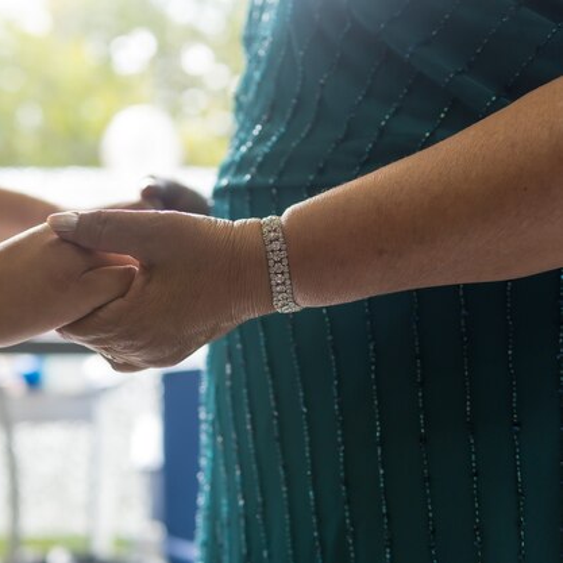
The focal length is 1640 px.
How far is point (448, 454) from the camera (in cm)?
99.8
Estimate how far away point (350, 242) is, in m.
0.95
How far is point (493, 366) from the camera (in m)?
0.99
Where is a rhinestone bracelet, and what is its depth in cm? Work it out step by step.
Position in the image: (278, 265)
Endpoints: (269, 216), (288, 312)
Size in pixels = √((288 − 269)² + (312 − 216)²) = 98 px
Actual size ≈ 5.8 cm
Distance = focal length × actual size ÷ size in pixels = 1640 × 5.8 ÷ 98 = 97.1 cm
